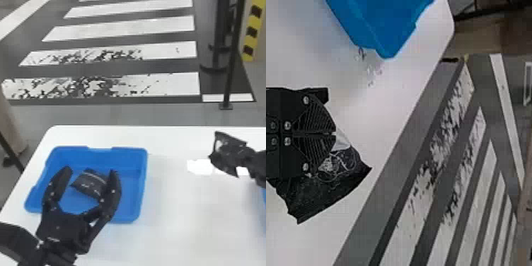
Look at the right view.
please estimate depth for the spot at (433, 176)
226.5 centimetres
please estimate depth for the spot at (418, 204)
206.8 centimetres
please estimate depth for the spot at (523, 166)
619.7 centimetres
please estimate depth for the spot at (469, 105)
290.0 centimetres
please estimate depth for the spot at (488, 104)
349.7 centimetres
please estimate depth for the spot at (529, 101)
643.7 centimetres
